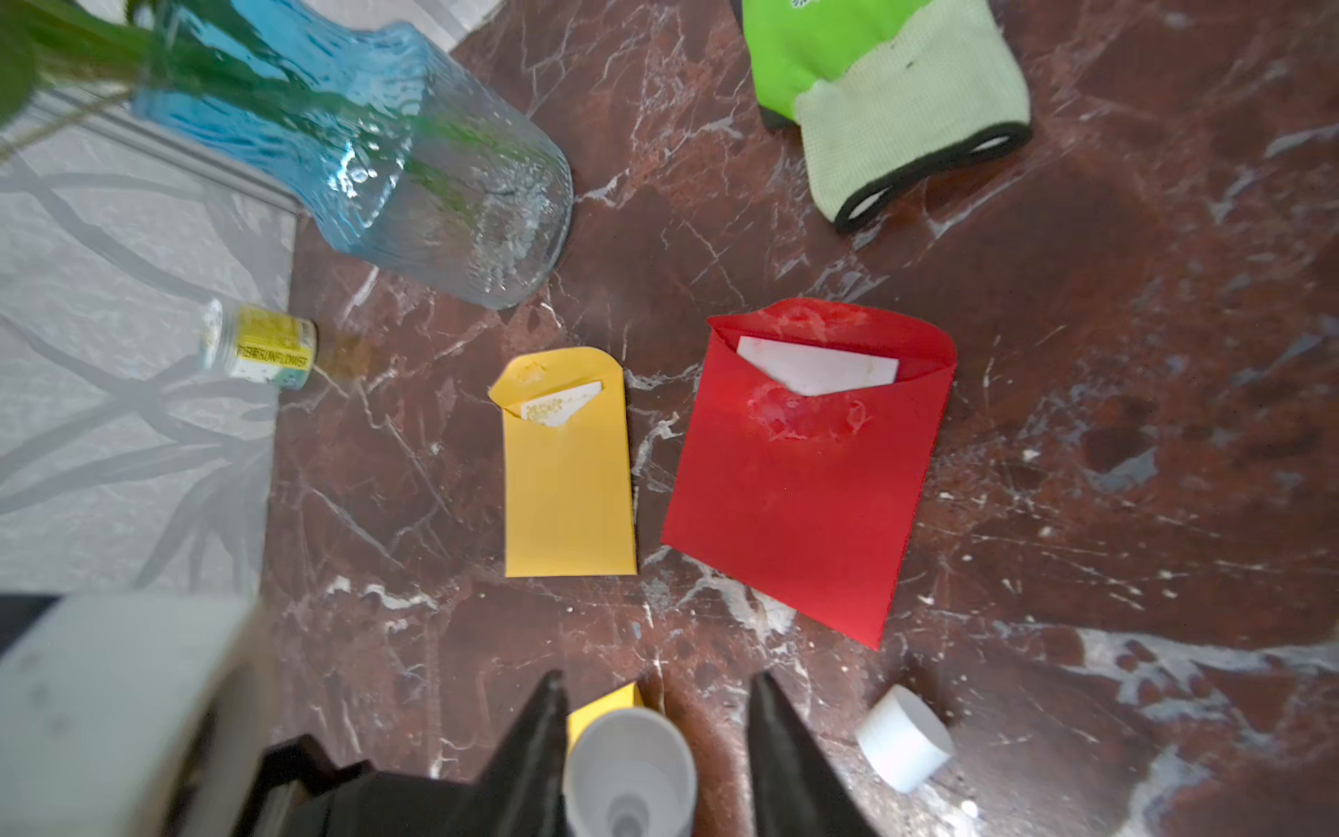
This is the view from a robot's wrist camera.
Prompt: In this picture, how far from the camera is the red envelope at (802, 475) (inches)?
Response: 8.3 in

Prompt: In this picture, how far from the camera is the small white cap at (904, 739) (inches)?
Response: 6.4 in

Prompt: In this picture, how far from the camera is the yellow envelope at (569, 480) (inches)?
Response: 11.6 in

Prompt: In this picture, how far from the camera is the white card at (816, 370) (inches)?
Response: 8.3 in

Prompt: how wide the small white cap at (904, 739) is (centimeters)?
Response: 2.8 cm

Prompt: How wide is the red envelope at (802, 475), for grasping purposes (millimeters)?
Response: 108 mm

